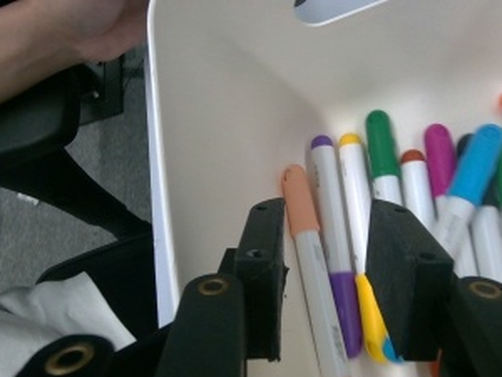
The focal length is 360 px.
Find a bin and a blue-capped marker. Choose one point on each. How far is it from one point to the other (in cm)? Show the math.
Bin: pixel (268, 81), depth ≈ 19.1 cm
Blue-capped marker: pixel (472, 176), depth ≈ 18.5 cm
Difference in the image plane ≈ 11.6 cm
Depth difference = 19.1 - 18.5 = 0.6 cm
Straight-line distance = √(difference in the image plane² + depth difference²) = √(11.6² + 0.6²) = 11.6 cm
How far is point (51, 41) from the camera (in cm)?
25.3
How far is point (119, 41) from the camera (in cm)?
27.5
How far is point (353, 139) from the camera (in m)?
0.225
